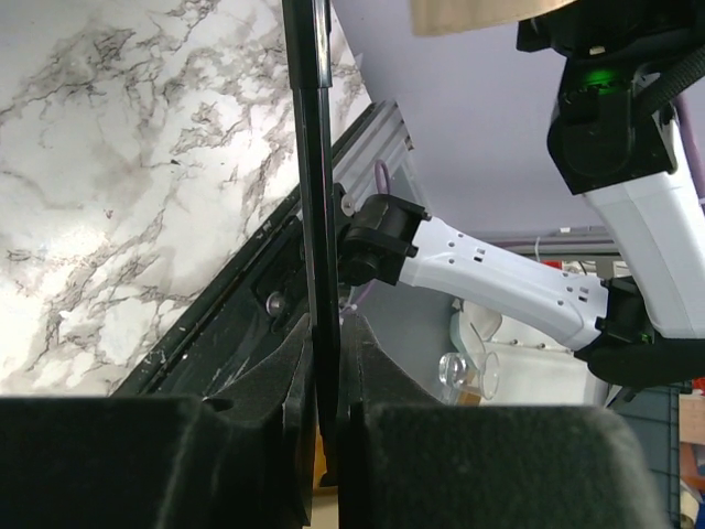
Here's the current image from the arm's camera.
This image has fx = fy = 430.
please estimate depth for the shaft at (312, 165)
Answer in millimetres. about 91 millimetres
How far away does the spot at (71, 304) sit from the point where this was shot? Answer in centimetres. about 32.0 centimetres
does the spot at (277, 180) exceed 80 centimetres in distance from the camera no
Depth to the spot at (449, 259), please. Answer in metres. about 0.417 metres
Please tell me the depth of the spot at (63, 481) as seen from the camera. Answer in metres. about 0.030 metres
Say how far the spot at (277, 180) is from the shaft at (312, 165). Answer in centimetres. about 41.3 centimetres
